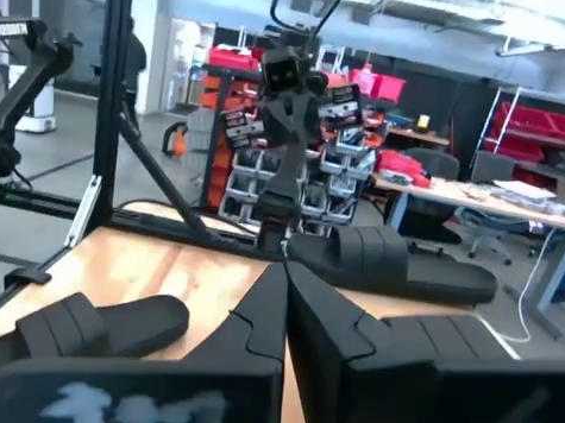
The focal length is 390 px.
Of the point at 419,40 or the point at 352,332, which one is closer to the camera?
the point at 352,332

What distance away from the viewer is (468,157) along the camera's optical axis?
3.985 m

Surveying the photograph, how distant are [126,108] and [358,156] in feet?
5.258

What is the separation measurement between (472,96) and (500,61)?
0.629 meters

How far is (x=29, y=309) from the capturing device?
0.473 metres

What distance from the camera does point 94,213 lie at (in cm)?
70.8

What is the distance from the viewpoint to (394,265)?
41.9cm

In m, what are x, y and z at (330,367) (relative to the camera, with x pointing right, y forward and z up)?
(0.008, 0.066, -0.026)

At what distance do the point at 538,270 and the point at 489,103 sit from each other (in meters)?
1.960

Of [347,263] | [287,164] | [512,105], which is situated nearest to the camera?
[347,263]

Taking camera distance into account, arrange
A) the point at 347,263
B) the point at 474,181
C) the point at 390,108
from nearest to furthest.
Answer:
the point at 347,263, the point at 390,108, the point at 474,181

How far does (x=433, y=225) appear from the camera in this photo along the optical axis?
2.756 meters

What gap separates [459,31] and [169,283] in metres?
4.533

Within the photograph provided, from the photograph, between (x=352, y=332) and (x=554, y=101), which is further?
(x=554, y=101)

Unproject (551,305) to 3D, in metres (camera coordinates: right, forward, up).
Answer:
(1.791, 2.752, -0.635)

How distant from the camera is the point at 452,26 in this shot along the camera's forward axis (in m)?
4.138

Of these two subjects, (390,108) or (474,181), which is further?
(474,181)

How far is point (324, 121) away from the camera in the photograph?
0.526 m

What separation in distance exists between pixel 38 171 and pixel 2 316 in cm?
293.4

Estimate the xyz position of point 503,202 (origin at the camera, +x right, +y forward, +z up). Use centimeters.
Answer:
(125.1, 231.7, 5.1)

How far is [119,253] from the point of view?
25.85 inches

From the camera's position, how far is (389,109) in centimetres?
215.3
